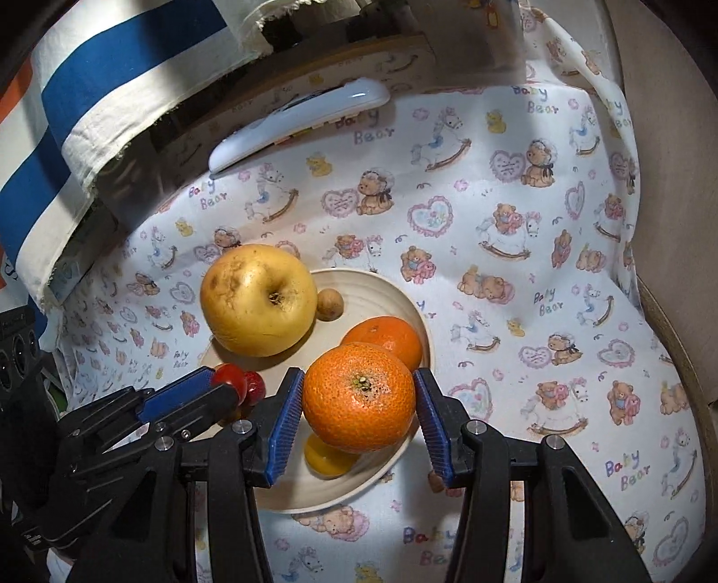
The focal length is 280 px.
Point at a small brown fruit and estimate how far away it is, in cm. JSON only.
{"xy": [330, 305], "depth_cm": 21.7}
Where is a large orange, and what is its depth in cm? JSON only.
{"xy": [359, 397], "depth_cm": 9.8}
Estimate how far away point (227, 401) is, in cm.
13.0
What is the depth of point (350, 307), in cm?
22.4
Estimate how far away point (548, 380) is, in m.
0.152
